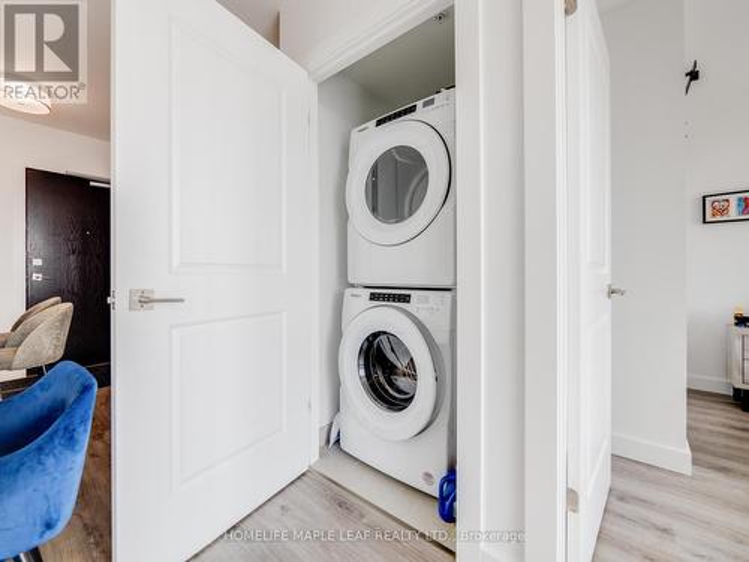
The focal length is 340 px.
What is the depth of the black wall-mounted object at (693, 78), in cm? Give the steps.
Edge pixels: (696, 60), (685, 95)
Actual size ~ 24.7 cm
Size in pixels = sqrt((696 - 685)**2 + (95 - 60)**2) = 37 px
Distance = focal length * actual size / size in pixels = 340 * 24.7 / 37 = 227.0 cm
